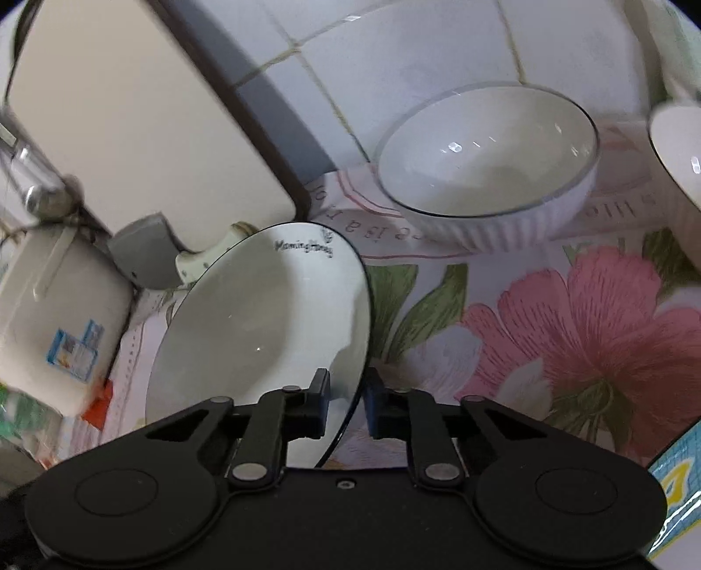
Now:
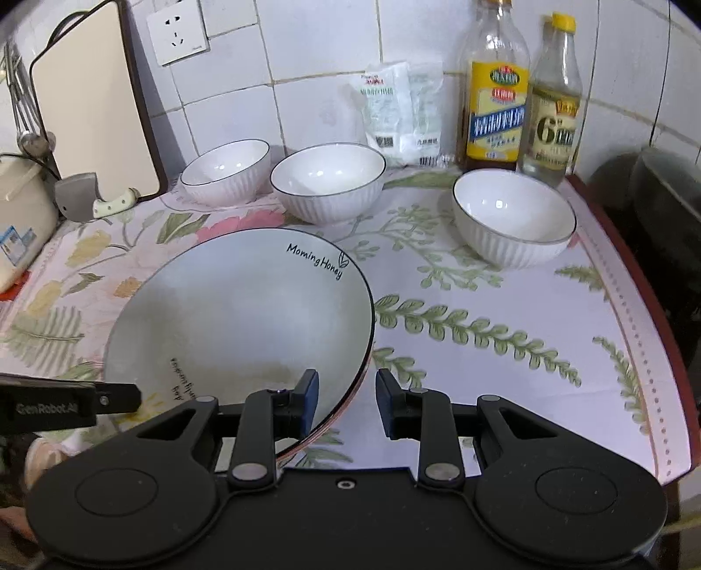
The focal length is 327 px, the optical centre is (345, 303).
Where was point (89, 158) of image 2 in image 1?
[142, 197]
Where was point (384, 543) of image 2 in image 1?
on the gripper
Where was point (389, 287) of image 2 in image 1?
out of view
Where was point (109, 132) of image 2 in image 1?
[158, 137]
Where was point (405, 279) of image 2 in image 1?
out of view
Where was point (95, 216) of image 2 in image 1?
[185, 280]
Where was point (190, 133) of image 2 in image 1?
[327, 98]
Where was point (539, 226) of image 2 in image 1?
out of view
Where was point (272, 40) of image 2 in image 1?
out of view
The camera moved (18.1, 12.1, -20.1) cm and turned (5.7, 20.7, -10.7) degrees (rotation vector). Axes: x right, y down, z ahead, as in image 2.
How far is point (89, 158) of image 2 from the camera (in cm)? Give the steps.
Match in image 1: (142, 197)
Lens distortion: too large to triangulate
Depth: about 40.2 cm
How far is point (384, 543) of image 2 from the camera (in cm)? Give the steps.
Match in image 1: it moves with the camera, so can't triangulate
Depth: about 4.0 cm
